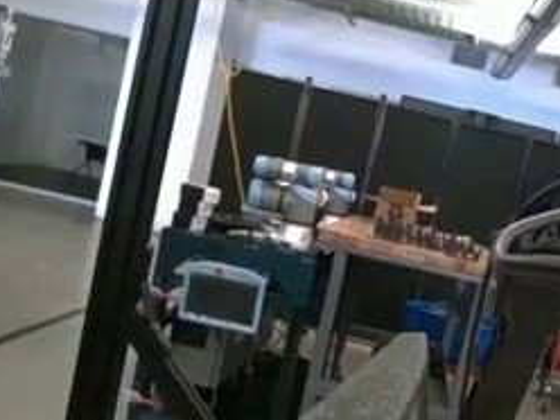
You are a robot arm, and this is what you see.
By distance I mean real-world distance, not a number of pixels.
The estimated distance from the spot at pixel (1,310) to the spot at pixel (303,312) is 1.9 m.
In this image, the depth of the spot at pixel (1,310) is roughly 3.9 m.
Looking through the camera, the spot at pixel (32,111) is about 5.0 m away.
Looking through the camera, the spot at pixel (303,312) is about 2.7 m away.
